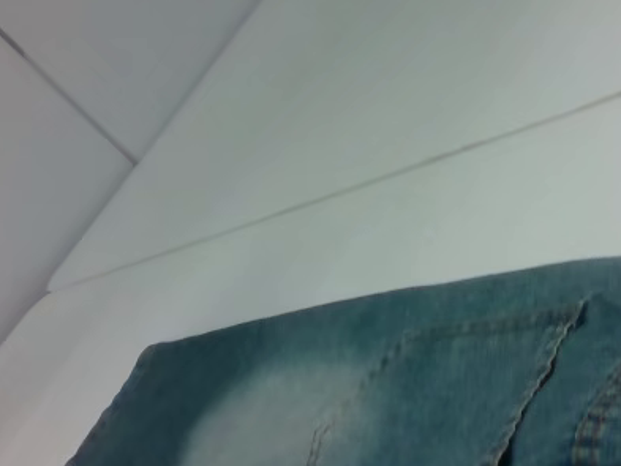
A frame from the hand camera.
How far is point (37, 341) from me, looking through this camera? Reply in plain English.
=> It's 91.3 cm away.
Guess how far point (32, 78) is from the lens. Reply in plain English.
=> The depth is 105.6 cm.
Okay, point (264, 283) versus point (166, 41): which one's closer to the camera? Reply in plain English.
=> The closer one is point (264, 283).
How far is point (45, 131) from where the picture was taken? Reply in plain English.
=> Roughly 105.7 cm.
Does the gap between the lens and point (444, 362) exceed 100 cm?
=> No.
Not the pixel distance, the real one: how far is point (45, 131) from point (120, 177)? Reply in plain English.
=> I get 10.1 cm.
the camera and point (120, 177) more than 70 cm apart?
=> Yes.
